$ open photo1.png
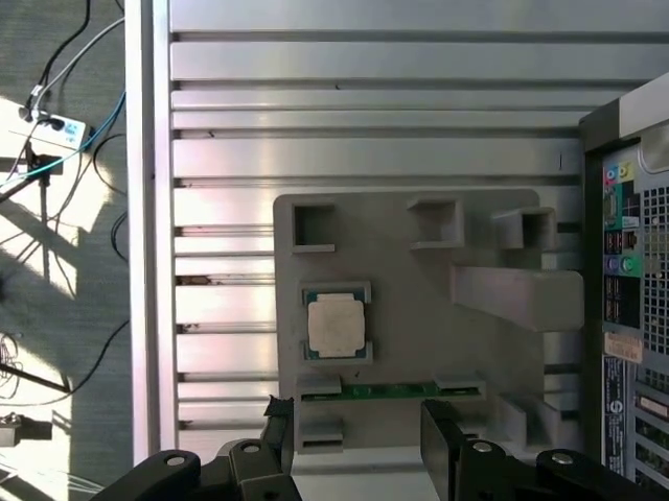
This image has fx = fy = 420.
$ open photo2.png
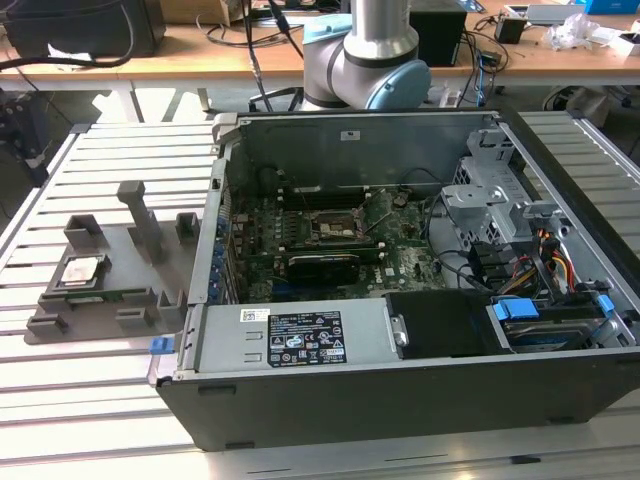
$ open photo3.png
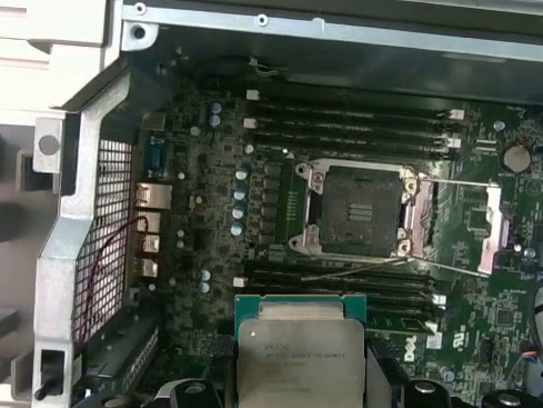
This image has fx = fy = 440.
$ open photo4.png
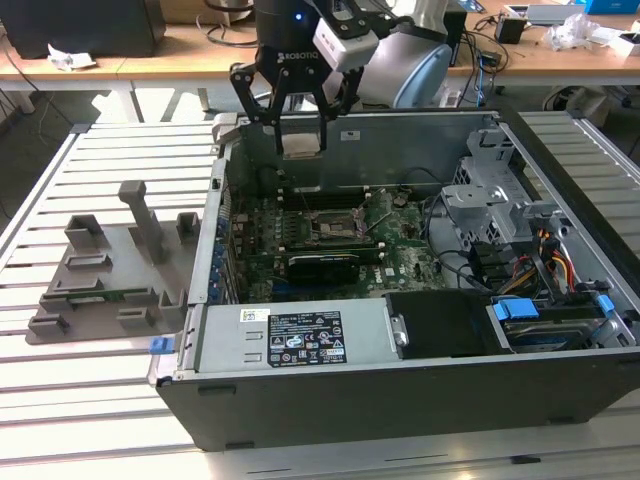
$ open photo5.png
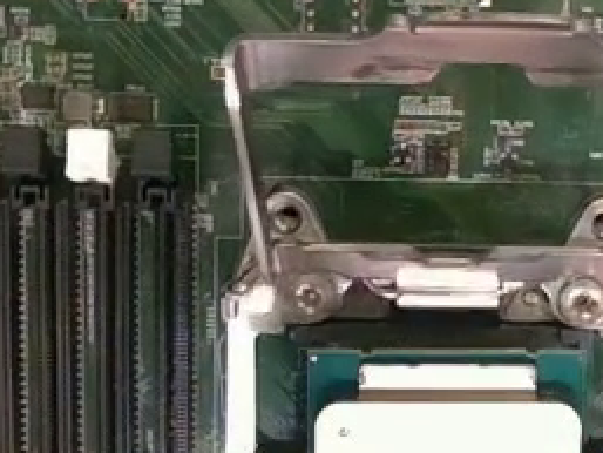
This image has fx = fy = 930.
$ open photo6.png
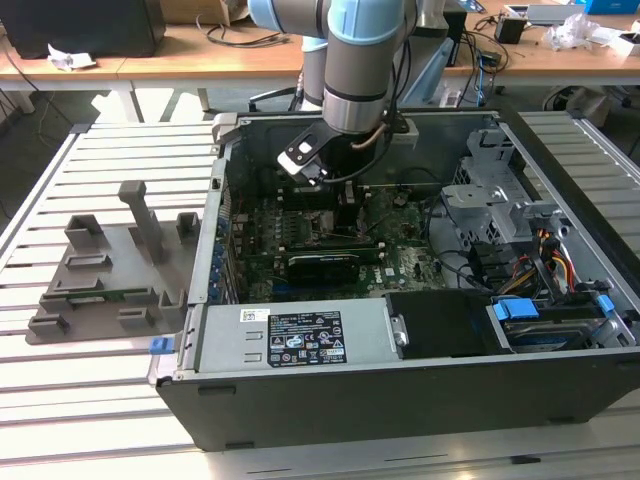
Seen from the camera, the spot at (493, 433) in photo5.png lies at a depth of 14.9 cm.
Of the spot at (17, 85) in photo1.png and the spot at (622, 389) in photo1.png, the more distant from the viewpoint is the spot at (17, 85) in photo1.png.
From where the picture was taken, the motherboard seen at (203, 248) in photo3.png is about 33.8 cm away.
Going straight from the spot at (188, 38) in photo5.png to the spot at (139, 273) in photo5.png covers 4.2 cm.
